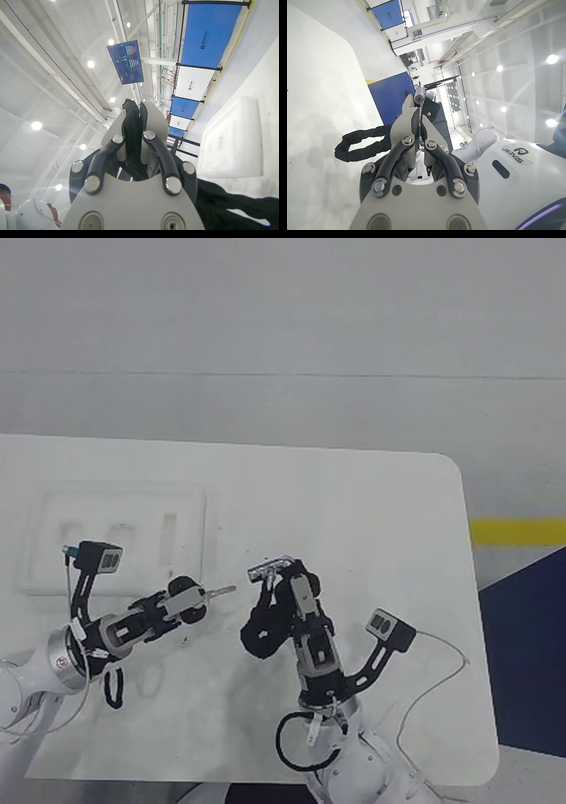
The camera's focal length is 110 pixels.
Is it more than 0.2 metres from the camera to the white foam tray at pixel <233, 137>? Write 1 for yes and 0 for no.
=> 1
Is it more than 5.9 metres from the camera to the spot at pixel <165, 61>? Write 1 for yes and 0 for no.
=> 0
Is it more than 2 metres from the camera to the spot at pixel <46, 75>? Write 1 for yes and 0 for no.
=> 1
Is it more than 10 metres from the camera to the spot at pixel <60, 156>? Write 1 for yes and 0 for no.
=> 0
